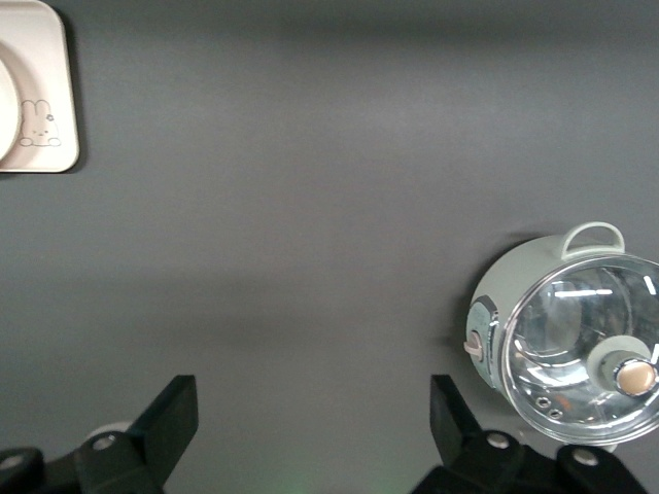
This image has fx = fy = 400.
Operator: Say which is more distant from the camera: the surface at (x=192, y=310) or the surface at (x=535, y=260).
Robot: surface at (x=192, y=310)
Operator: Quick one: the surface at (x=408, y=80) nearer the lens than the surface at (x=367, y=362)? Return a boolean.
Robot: True
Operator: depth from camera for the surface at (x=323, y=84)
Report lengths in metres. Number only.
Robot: 0.538
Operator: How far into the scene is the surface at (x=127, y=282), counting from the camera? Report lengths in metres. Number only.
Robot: 0.598
